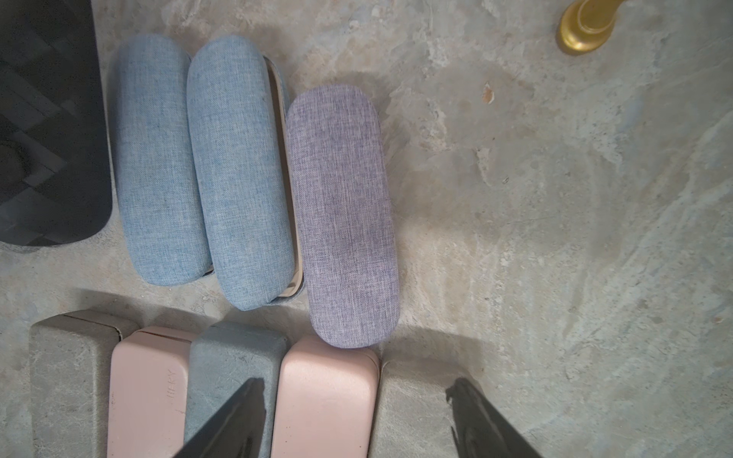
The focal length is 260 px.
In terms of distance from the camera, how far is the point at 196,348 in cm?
18.2

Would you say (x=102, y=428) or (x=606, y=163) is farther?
(x=102, y=428)

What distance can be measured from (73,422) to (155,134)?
22.5 centimetres

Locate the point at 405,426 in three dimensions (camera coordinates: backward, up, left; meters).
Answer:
(-0.173, -0.116, -0.034)

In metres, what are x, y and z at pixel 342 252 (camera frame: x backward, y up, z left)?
(-0.160, -0.007, 0.008)

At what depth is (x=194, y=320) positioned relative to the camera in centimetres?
22.2

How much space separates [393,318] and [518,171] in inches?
4.98

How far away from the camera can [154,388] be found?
0.634 feet

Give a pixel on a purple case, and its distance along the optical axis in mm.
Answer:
[341,218], 159 mm

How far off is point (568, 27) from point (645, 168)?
0.317 feet

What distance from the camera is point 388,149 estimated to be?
0.18 meters

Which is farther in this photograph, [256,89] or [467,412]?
[256,89]

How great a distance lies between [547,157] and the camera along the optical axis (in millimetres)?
172

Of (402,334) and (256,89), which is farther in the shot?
(402,334)

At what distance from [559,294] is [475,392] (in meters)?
0.14

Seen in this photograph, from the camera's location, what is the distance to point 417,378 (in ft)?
0.56

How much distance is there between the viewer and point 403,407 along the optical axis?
17.0 centimetres

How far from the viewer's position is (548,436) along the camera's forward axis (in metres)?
0.19
